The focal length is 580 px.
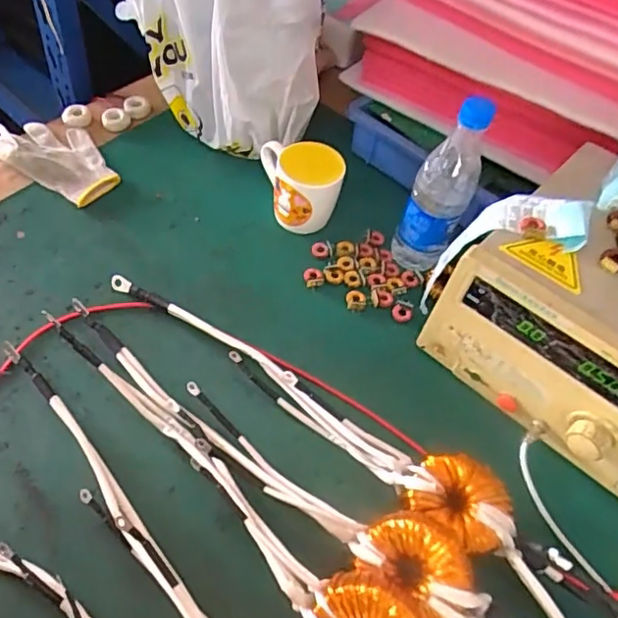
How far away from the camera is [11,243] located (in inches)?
27.94

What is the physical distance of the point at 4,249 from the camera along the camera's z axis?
2.309 ft

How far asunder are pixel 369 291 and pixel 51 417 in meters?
0.405

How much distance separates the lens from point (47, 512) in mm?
532

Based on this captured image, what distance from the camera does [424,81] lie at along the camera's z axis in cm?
81.7

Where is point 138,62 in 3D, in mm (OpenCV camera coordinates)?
(-311, -450, 1017)

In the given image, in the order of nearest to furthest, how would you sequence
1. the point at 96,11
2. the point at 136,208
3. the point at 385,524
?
the point at 385,524
the point at 136,208
the point at 96,11

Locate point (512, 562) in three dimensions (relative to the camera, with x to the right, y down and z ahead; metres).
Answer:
(0.174, 0.223, 0.551)

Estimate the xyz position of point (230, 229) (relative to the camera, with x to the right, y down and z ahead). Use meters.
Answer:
(-0.109, -0.108, 0.777)

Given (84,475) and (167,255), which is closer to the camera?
(84,475)

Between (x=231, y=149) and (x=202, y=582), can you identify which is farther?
(x=231, y=149)

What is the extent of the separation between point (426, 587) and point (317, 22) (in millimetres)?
632

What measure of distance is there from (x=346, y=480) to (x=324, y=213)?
1.122 ft

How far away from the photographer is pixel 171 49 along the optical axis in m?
0.753

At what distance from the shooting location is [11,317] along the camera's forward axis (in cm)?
64.5

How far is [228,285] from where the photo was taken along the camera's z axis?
0.720 m

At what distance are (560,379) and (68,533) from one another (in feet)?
1.600

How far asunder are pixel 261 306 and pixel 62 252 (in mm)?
264

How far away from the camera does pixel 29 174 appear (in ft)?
2.525

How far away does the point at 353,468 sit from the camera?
0.606 metres

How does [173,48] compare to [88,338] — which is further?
[173,48]

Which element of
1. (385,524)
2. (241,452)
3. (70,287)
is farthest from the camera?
(70,287)

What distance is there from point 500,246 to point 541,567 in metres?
0.295
